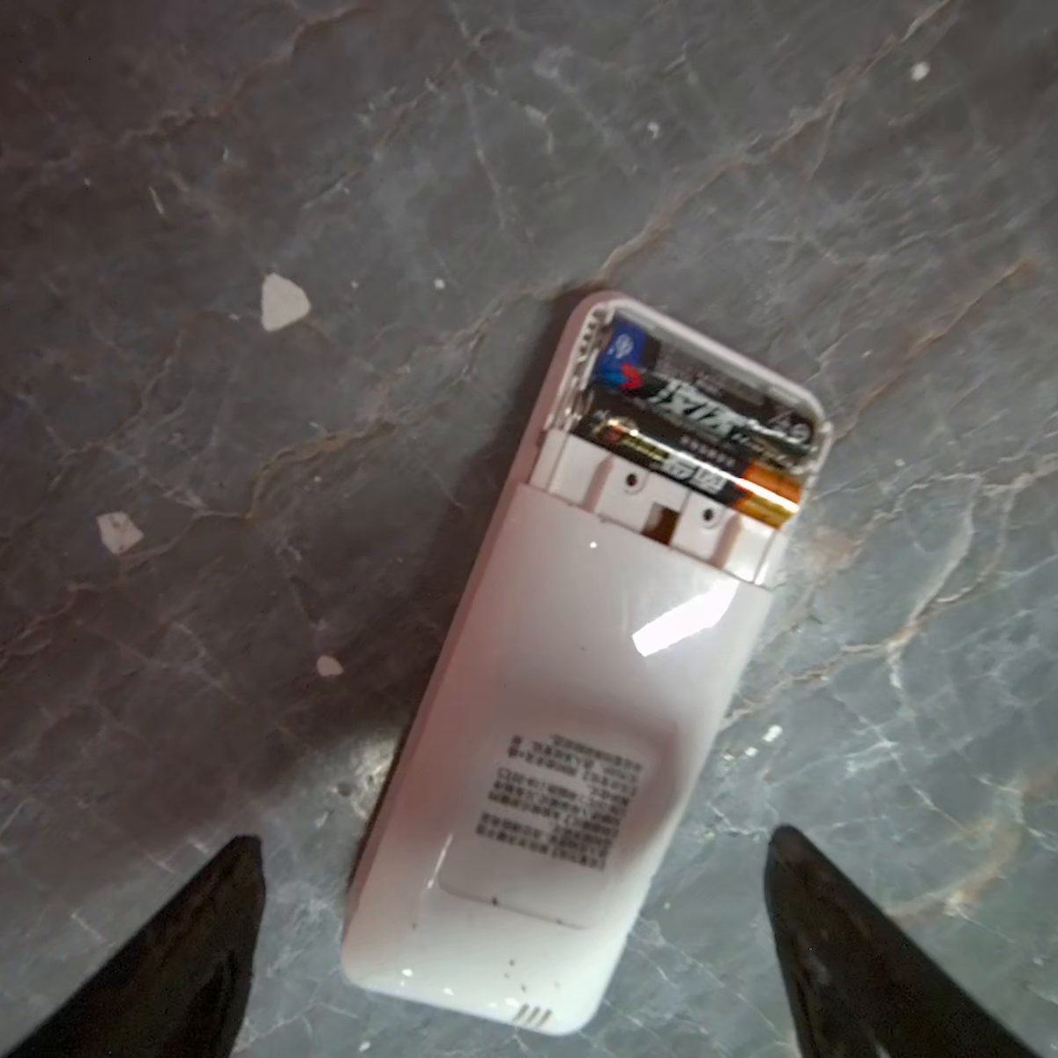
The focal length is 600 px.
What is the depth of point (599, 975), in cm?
11.8
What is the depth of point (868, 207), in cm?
11.6
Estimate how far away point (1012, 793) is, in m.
0.14
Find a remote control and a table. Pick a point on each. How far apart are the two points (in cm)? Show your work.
Remote control: pixel (572, 697), depth ~ 10.6 cm
Table: pixel (41, 367), depth ~ 10.2 cm
Gap in the image plane ~ 10.6 cm
Depth gap = 10.6 - 10.2 = 0.4 cm
Distance = sqrt(gap in the image plane**2 + depth gap**2) = sqrt(10.6**2 + 0.4**2) = 10.6 cm
